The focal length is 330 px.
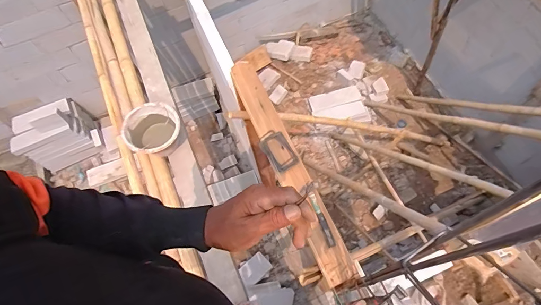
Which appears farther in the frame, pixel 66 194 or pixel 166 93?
pixel 166 93

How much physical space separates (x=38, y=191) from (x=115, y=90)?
5.073 feet

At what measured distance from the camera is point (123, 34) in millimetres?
2069

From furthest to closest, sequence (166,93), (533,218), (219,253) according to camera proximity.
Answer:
(166,93) > (219,253) > (533,218)

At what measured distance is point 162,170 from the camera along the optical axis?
1577 mm

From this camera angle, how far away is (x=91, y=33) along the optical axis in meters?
1.868

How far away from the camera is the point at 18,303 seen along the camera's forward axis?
0.662 ft

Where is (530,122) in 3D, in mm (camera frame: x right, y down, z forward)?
(1693, -195, 2110)

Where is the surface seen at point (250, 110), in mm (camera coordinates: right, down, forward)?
(-79, -167, 1310)

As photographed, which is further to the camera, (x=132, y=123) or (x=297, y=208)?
(x=132, y=123)

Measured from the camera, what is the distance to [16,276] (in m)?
0.215

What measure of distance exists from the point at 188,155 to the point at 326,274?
888 millimetres

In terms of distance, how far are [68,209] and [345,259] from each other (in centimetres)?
86.2

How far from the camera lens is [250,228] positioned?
0.371m

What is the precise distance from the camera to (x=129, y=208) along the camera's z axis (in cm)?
40.3

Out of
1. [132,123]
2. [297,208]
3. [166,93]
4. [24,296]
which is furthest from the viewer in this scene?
[166,93]

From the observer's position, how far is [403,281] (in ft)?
4.209

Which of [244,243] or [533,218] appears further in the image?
[533,218]

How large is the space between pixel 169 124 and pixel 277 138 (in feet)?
1.736

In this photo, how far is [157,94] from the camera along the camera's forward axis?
1.748 meters

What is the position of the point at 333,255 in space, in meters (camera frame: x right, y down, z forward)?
(0.201, 0.325, 1.041)

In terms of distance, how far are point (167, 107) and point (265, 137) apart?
0.530 m

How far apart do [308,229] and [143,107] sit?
1.297 metres
